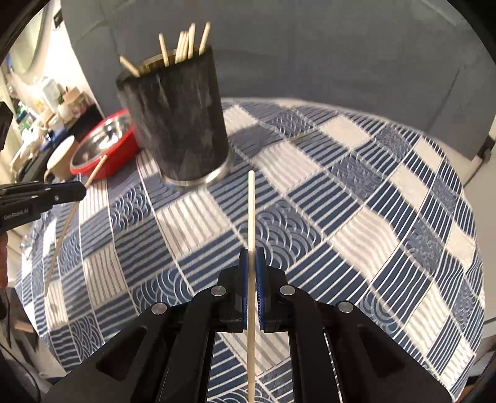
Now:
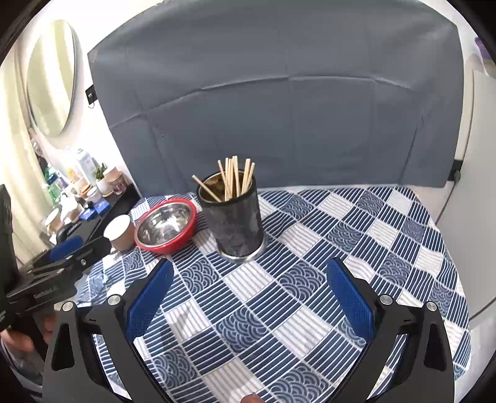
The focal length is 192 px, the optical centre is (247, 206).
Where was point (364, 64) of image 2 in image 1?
out of view
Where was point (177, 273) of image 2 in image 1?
[106, 204]
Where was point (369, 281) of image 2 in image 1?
[390, 257]
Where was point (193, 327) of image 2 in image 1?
[107, 287]
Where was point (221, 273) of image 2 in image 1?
[154, 206]
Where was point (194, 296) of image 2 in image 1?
[115, 238]
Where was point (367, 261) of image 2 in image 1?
[391, 223]
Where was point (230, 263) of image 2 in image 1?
[170, 192]
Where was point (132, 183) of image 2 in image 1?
[94, 103]
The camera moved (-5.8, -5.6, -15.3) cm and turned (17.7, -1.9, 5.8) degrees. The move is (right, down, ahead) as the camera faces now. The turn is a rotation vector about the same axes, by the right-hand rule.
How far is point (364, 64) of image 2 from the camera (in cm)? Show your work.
In image 1: out of view, so can't triangulate
Depth ≈ 28.0 cm
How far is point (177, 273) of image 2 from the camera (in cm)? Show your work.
In image 1: (106, 204)
Lens distortion: too large to triangulate
Depth ≈ 39.3 cm
